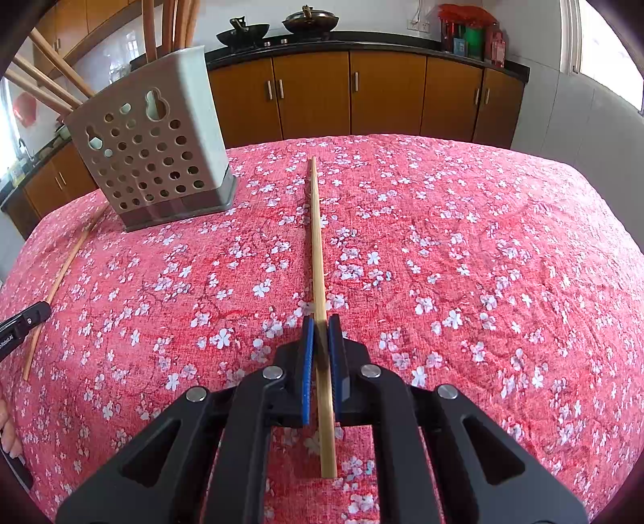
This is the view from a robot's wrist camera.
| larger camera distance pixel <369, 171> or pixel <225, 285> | pixel <369, 171> |
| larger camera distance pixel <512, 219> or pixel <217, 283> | pixel <512, 219> |
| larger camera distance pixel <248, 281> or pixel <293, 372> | pixel <248, 281> |
